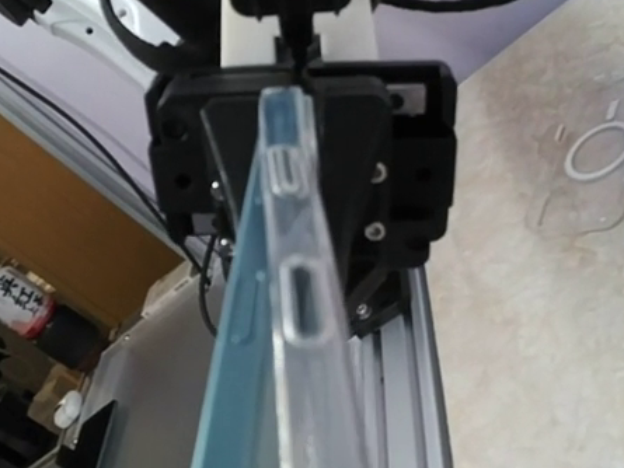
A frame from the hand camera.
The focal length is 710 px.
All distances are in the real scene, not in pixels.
<question>How much distance lies between the point at (x=194, y=387) and the point at (x=13, y=433), point to point?</question>
<answer>3095 mm</answer>
<question>depth from camera for the point at (x=157, y=370)</question>
<answer>804 mm</answer>
<question>Guess how far the point at (x=354, y=425) is from the lens.</question>
<answer>84 mm</answer>
<question>When you look at this photo, can you tell me which of the two, the point at (x=327, y=166) or the point at (x=13, y=433), is positioned farther away from the camera that took it?</question>
<answer>the point at (x=13, y=433)</answer>
<question>How do the point at (x=194, y=387) and the point at (x=241, y=178) compare, which is closer to the camera?</question>
<answer>the point at (x=241, y=178)</answer>
